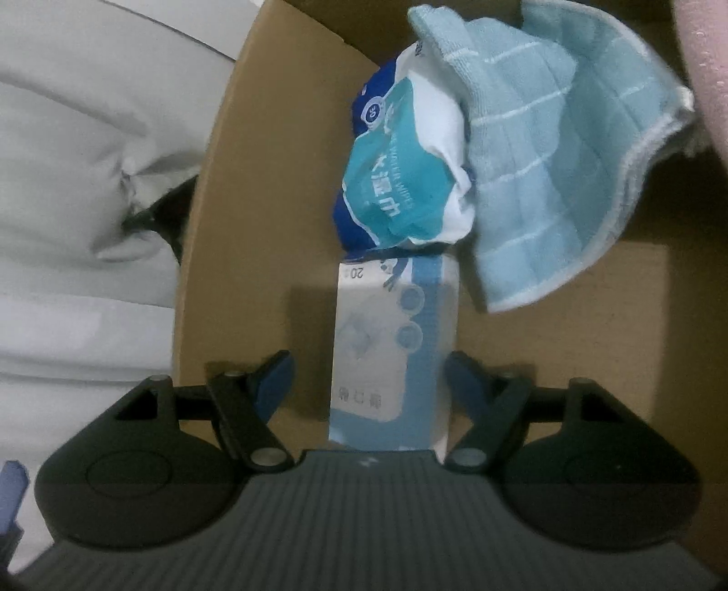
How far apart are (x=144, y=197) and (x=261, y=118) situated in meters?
1.198

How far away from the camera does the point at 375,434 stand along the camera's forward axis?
0.540 feet

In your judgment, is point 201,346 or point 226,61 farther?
point 226,61

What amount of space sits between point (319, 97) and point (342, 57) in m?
0.043

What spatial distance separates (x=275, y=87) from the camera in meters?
0.162

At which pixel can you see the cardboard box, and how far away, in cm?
(255, 191), 15.9 cm

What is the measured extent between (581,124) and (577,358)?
0.335 feet

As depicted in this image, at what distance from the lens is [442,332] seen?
0.154 metres

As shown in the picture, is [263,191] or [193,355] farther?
[263,191]

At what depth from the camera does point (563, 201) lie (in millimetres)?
111

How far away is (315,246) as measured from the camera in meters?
0.187

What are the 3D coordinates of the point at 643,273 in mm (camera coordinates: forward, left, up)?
(119, -123, 4)

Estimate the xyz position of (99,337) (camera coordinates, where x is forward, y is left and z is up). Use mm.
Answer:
(720, 746, -150)

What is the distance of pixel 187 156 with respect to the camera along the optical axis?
1043mm

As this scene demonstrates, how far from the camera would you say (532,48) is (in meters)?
0.110

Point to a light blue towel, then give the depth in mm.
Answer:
[554, 154], 111 mm

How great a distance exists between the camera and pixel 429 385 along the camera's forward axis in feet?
0.495

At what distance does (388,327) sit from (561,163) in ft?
0.359

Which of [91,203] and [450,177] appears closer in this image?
[450,177]
